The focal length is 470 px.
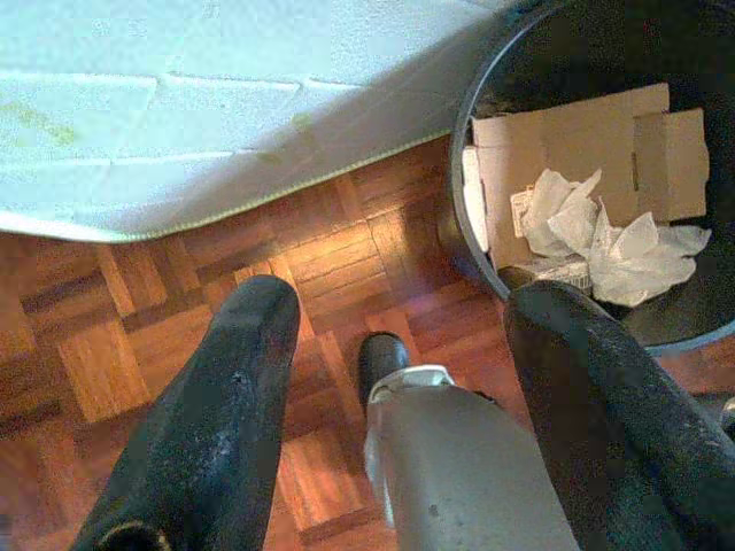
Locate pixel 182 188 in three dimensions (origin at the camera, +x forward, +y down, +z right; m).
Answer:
(0.405, -0.075, -0.167)

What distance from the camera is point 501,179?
47.9 cm

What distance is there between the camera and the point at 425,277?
63.4 centimetres

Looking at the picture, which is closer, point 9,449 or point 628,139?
point 628,139

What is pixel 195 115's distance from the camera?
0.887 ft

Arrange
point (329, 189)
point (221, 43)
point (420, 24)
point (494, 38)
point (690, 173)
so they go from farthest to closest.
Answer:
point (329, 189), point (690, 173), point (494, 38), point (420, 24), point (221, 43)

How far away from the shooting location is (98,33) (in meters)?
0.171

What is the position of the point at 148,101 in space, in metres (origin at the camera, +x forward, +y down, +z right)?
(0.232, -0.087, -0.113)

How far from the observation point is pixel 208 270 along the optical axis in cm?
63.8

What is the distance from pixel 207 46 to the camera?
20.7 centimetres

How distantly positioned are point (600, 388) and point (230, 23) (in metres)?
0.205

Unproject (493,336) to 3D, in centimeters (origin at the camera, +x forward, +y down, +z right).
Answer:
(63.8, 8.5, 16.5)

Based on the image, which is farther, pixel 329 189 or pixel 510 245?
pixel 329 189

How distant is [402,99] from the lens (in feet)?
1.342

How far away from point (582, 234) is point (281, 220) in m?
0.377

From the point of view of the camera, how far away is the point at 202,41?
7.99 inches

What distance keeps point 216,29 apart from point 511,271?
361mm

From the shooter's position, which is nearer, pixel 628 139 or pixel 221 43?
pixel 221 43

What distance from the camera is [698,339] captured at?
38.4 cm

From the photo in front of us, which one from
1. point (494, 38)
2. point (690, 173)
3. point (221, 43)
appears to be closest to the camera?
point (221, 43)

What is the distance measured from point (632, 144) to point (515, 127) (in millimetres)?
119

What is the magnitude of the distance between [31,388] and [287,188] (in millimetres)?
468

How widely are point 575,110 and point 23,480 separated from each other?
2.817 feet
